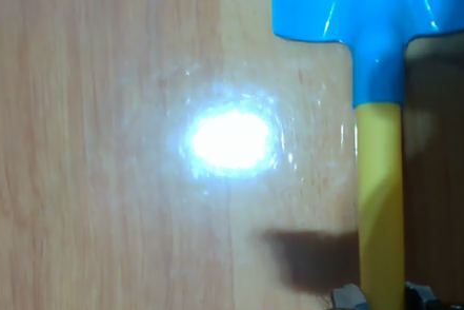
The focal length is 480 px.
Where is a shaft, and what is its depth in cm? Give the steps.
Pixel: (380, 211)
Opposite edges: (357, 217), (403, 216)
Apparent size = sqrt((403 - 357)^2 + (217 - 216)^2) = 46 px
Actual size ≈ 1.7 cm
Depth = focal length * actual size / apparent size = 480 * 1.7 / 46 = 17.7 cm
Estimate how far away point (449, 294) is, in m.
0.253
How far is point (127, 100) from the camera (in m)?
0.240
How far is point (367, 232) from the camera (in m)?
0.184
